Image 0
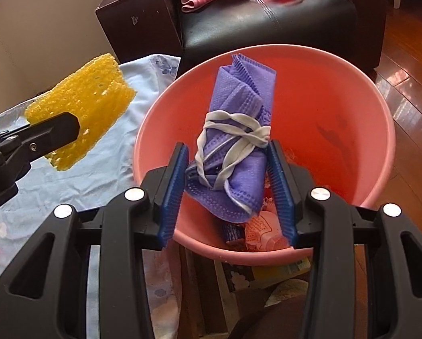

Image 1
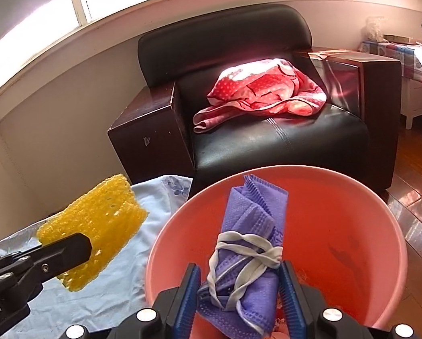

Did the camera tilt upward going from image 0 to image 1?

yes

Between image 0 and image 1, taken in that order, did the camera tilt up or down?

up

